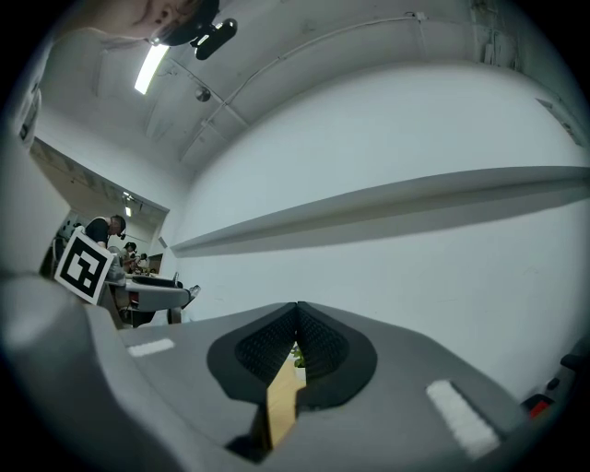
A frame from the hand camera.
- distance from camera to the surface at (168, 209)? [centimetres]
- 197.5 centimetres
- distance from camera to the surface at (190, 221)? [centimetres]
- 147.3 centimetres
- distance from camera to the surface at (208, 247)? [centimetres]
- 129.4 centimetres
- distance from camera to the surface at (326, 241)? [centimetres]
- 66.7 centimetres
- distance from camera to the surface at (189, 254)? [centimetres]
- 157.2 centimetres
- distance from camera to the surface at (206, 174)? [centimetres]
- 181.5 centimetres
